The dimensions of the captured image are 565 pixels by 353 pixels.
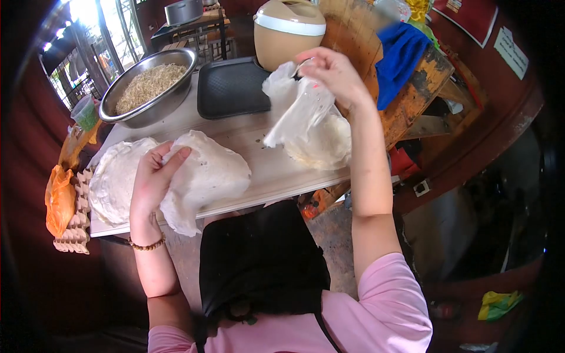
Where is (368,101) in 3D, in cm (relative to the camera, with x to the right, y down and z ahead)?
(13.7, -11.6, 23.5)

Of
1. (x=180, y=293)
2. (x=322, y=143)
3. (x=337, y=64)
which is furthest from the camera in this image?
(x=322, y=143)

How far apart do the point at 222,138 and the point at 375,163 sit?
379 millimetres

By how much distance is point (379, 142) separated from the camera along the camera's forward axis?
0.258 meters

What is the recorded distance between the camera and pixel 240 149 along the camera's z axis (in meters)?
0.454

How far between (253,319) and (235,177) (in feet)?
0.821

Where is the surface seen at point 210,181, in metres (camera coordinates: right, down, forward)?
(-0.115, 0.008, 0.289)

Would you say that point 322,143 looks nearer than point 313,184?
No

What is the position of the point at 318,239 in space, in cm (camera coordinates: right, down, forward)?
(25.5, 39.8, 108.5)

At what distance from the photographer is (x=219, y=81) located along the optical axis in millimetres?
560

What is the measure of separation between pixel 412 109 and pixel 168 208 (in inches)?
19.07

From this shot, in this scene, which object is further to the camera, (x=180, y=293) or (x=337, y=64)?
(x=180, y=293)

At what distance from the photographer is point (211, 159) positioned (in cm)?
26.8

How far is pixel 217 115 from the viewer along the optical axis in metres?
0.479

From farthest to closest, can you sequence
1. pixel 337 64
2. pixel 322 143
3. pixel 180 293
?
pixel 322 143
pixel 180 293
pixel 337 64

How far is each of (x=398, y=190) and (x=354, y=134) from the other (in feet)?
3.473

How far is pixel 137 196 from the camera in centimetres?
18.9

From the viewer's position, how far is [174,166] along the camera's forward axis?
22.3 cm

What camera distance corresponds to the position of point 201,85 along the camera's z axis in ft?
1.782

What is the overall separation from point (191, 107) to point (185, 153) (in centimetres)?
33.8

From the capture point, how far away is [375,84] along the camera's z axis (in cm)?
36.1

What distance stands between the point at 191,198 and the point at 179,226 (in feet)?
0.183
